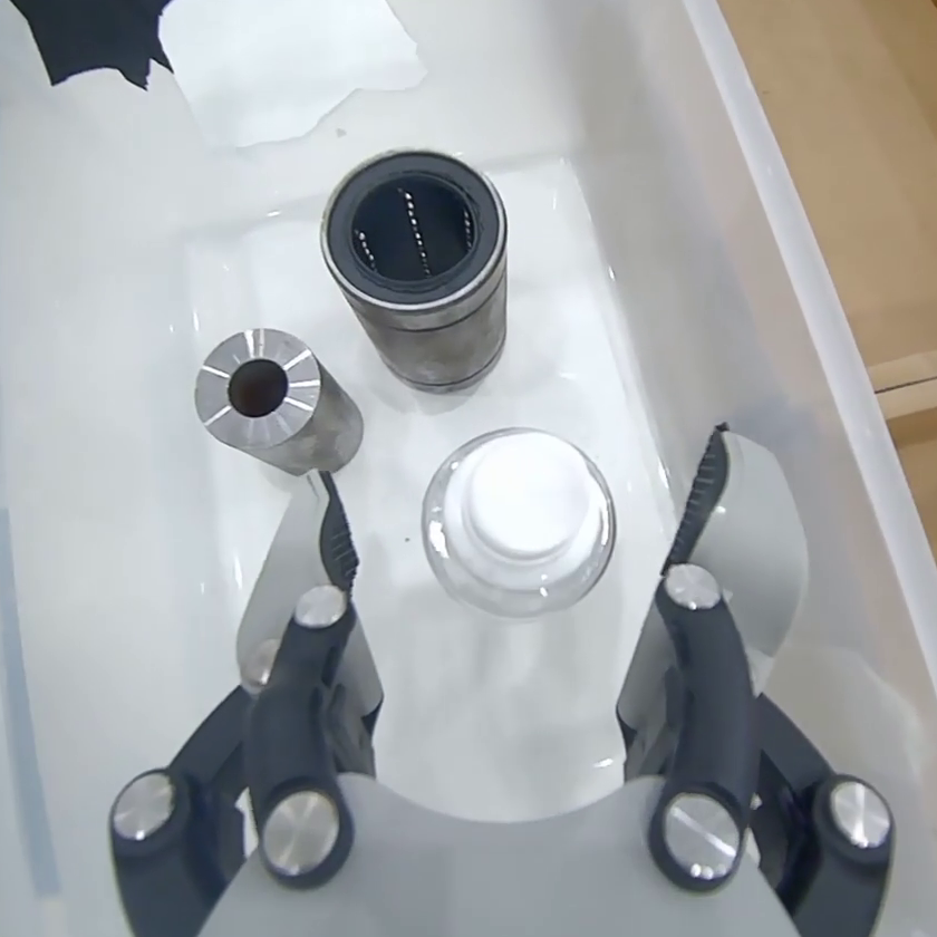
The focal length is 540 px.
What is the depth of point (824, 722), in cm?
14.0
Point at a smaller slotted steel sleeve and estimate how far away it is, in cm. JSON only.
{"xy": [276, 403], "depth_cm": 16.4}
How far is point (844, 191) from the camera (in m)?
0.226
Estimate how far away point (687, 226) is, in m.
0.155
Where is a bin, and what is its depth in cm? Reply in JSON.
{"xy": [811, 268], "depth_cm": 11.8}
